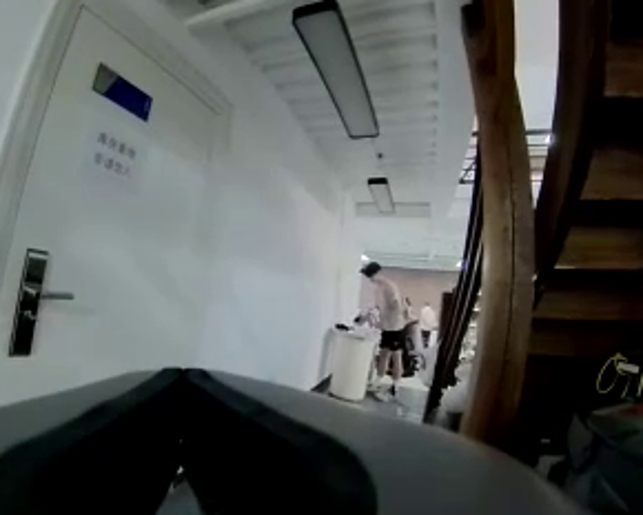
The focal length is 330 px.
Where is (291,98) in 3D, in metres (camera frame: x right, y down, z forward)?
(-0.169, -1.177, 2.361)

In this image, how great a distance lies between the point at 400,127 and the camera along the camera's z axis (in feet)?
9.045

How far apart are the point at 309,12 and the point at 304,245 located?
2.001 metres

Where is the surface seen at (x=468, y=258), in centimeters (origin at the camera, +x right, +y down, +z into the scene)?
(84.8, 1.8, 200.9)

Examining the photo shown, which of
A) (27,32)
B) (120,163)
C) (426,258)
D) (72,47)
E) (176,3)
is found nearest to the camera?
(27,32)

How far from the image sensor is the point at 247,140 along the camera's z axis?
1873 mm

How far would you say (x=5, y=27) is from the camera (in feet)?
1.630

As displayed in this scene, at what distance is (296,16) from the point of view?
3.897 feet

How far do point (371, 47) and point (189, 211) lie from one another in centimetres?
142.6

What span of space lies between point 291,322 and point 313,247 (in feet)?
2.507

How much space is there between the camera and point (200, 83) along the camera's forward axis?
1.370 meters

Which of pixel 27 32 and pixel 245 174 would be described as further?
pixel 245 174

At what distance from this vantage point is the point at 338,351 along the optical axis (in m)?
3.855

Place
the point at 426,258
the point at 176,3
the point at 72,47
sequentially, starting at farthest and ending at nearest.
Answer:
the point at 426,258 > the point at 176,3 > the point at 72,47

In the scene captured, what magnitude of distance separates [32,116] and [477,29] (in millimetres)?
1626

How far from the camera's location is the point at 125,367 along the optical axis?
1115 mm

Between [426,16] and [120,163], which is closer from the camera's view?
[120,163]

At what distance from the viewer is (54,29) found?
63.0 centimetres

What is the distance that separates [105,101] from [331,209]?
9.634 ft

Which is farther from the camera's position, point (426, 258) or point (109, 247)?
point (426, 258)

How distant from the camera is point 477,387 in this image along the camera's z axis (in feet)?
3.626

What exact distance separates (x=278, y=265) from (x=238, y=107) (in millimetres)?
1152

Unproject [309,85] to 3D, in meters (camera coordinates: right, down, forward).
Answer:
(-0.027, -1.186, 2.198)
